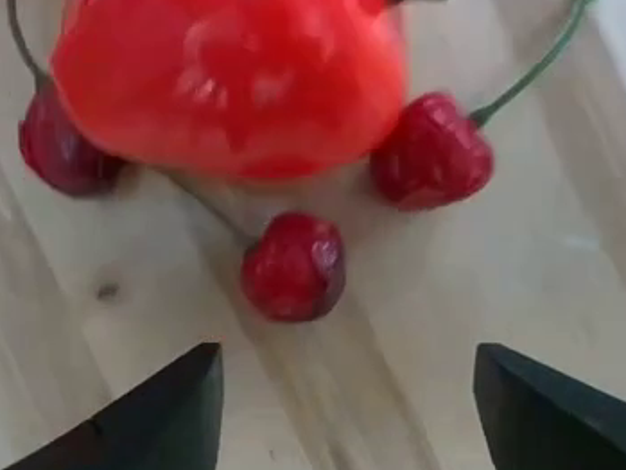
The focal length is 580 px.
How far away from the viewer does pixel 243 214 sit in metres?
0.130

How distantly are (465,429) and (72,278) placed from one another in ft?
0.309

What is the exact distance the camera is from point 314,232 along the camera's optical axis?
0.112 meters

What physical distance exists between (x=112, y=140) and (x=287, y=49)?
1.25 inches

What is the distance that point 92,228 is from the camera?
13.0 centimetres

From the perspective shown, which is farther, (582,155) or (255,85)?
(582,155)

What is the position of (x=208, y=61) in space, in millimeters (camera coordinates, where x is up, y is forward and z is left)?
(24, 83, 14)

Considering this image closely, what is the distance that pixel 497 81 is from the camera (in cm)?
13.0

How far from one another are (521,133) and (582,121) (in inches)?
0.54

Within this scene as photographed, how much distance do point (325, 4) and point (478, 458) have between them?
101 mm

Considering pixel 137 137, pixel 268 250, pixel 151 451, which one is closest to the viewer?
pixel 151 451

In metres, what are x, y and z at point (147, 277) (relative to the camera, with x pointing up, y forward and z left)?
(-0.009, 0.130, 0.037)

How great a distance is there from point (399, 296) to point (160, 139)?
0.213ft

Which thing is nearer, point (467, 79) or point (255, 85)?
point (255, 85)

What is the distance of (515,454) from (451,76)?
0.080 meters

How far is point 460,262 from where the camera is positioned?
0.130 metres

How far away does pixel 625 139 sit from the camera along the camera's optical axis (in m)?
0.130

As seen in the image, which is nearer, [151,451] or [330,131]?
[151,451]

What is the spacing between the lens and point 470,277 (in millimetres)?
130

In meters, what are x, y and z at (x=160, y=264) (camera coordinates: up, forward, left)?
(-0.007, 0.130, 0.034)

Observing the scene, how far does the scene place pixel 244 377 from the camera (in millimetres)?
129

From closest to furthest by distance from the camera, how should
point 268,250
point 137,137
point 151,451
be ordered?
point 151,451 → point 137,137 → point 268,250

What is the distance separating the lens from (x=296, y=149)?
0.305 ft
